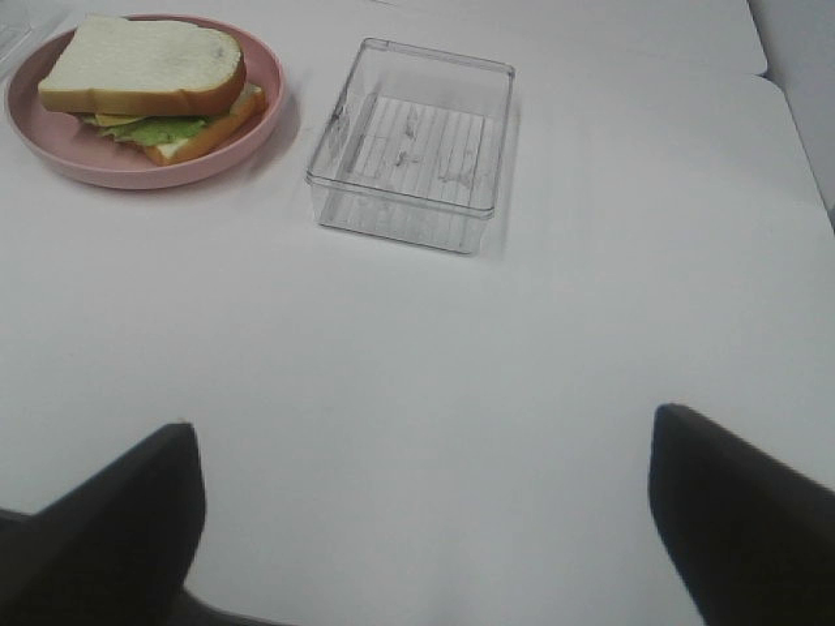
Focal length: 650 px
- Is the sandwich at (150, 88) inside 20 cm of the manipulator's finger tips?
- No
